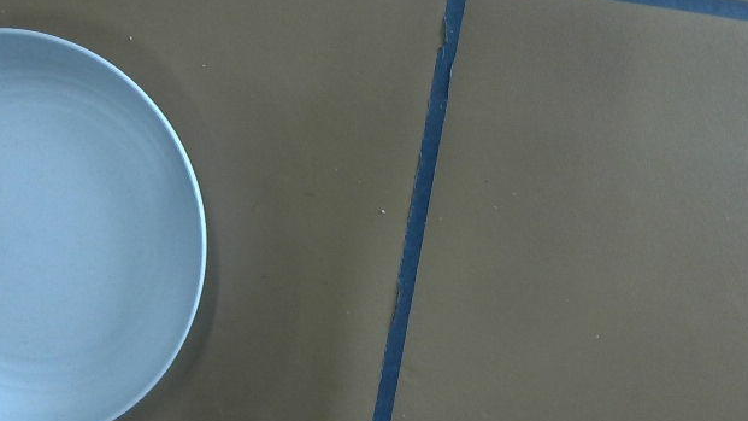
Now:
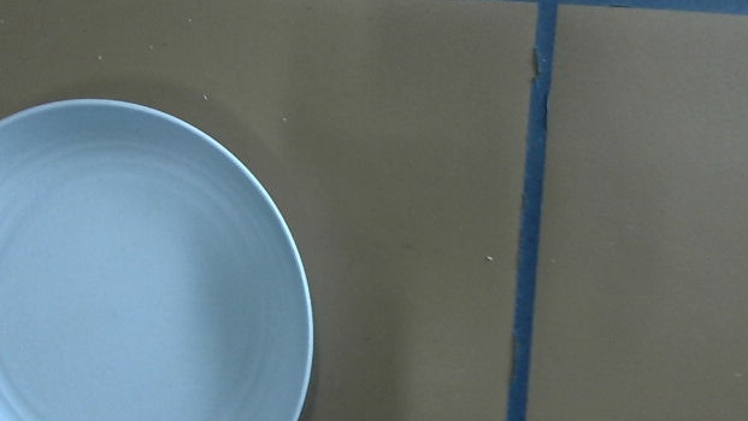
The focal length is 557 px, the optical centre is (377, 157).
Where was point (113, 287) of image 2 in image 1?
[31, 209]
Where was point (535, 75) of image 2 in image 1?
[441, 44]
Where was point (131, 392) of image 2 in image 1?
[41, 307]
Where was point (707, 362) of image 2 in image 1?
[573, 325]
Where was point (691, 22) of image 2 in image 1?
[592, 7]
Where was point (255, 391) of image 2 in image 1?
[154, 315]
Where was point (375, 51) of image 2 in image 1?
[294, 8]
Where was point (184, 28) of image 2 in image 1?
out of view
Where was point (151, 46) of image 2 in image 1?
out of view
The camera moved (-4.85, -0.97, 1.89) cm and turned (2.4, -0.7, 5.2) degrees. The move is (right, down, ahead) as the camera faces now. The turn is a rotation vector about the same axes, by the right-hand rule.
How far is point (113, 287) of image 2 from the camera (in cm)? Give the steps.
In image 1: (31, 209)
Lens distortion: small
Without the rotation = (31, 209) rotated by (-2.4, 0.7, -5.2) degrees = (45, 263)
Shift in x = 45 - 113 = -68 px
Pixels from centre = 45 - 377 = -332 px
Depth = (focal length × move right - pixels from centre × move ahead) / shift = (557 × (-4.85) - (-332) × 1.89) / (-68) = (-2701.45 - (-627.48)) / (-68) = -2073.97 / (-68) = 30.5 cm
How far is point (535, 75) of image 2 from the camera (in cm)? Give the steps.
In image 1: (441, 44)
Lens distortion: small
Without the rotation = (441, 44) rotated by (-2.4, 0.7, -5.2) degrees = (438, 62)
Shift in x = 438 - 535 = -97 px
Pixels from centre = 438 - 377 = 61 px
Depth = (focal length × move right - pixels from centre × move ahead) / shift = (557 × (-4.85) - 61 × 1.89) / (-97) = (-2701.45 - 115.29) / (-97) = -2816.74 / (-97) = 29.0 cm
